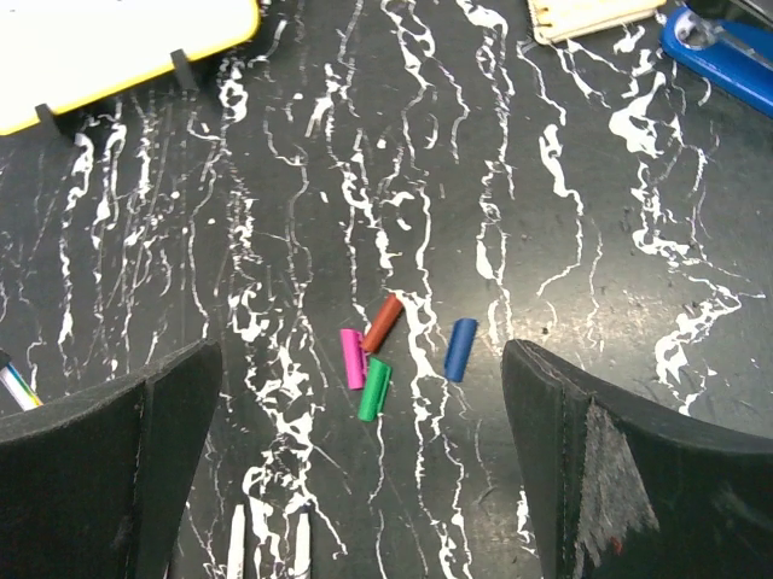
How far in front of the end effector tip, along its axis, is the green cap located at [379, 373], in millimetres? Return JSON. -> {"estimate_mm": 79}
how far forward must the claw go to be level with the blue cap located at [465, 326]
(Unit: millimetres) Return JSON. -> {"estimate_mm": 96}
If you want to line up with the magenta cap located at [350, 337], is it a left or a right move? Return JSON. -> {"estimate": "left"}
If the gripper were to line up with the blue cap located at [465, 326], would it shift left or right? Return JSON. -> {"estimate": "right"}
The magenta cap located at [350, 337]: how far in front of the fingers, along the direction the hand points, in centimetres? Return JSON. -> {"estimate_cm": 10.4}
